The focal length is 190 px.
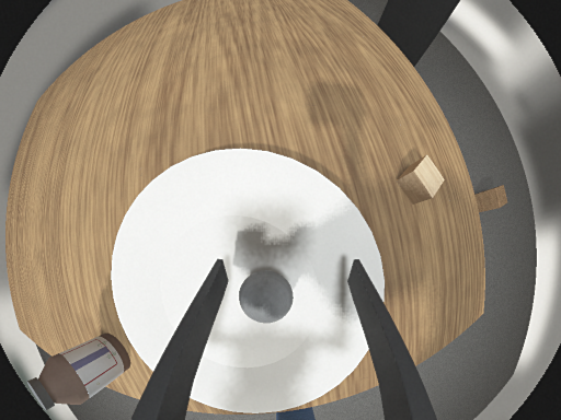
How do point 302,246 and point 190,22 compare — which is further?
point 190,22

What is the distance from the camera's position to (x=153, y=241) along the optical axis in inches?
5.87

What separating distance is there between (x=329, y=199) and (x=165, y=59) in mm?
323

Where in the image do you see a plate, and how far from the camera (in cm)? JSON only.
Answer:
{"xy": [250, 236], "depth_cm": 15.8}

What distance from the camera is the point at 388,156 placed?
0.18 metres

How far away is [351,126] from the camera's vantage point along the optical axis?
0.18 meters

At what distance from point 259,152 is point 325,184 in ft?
0.20

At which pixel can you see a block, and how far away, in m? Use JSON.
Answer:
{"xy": [421, 181], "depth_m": 0.142}

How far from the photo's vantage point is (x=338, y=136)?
7.09 inches

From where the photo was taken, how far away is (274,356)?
0.459ft

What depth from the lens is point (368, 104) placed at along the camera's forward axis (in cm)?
19.0

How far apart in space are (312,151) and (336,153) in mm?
24

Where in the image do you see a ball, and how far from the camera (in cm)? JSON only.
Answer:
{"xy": [265, 296], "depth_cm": 11.3}

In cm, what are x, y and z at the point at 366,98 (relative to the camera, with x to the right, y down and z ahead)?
(10.4, -13.5, 19.1)

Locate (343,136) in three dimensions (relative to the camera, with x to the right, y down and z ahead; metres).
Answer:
(0.064, -0.076, 0.180)

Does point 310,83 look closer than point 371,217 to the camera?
No

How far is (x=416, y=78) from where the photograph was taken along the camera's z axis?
8.18 inches

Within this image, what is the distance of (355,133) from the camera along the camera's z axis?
0.595 feet

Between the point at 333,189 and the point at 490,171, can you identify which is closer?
the point at 333,189

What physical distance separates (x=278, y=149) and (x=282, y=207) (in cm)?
5.8
